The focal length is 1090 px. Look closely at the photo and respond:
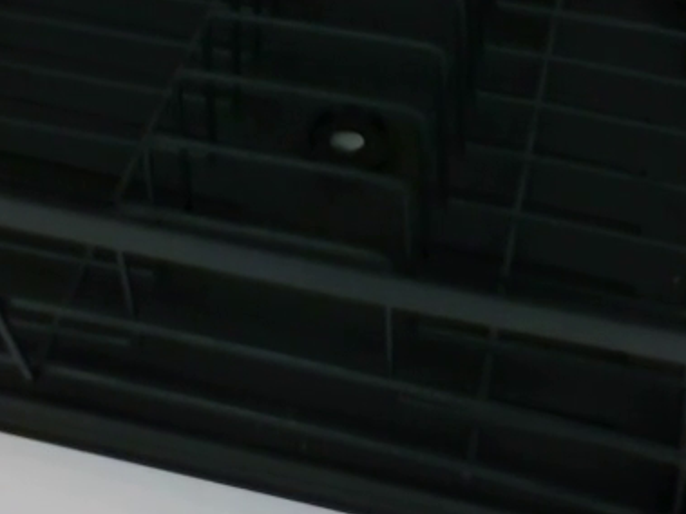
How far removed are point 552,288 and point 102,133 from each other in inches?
7.22

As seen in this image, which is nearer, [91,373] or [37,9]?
[91,373]

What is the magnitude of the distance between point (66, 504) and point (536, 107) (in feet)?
0.739

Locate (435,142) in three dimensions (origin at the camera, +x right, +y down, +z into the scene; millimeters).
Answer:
(36, -45, 425)

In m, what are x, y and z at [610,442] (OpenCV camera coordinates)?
(0.081, 0.056, 0.335)

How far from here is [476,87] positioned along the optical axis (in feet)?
1.458

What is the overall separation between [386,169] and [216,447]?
0.129m

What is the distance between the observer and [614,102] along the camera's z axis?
0.436 metres

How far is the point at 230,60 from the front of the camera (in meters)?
0.452

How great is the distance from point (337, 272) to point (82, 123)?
20.8 cm

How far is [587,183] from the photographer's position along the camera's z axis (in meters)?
0.412

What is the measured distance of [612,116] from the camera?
0.427 metres

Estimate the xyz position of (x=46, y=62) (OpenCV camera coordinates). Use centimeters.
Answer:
(-12.2, -8.0, 45.1)

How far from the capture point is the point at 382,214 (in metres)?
0.409

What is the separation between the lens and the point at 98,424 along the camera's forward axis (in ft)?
1.173

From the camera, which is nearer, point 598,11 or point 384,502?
point 384,502

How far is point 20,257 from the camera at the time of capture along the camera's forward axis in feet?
1.285

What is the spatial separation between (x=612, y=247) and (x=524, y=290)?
0.124 feet

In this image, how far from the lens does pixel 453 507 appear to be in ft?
1.113
